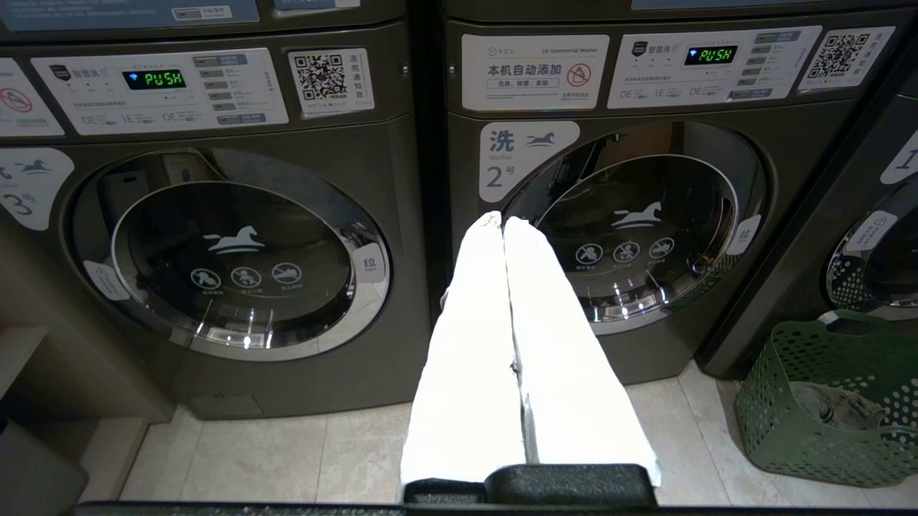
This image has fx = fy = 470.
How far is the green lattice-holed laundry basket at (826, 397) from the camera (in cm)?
110.5
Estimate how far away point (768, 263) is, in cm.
103.7
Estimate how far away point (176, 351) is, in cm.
103.0
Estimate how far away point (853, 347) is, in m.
1.123
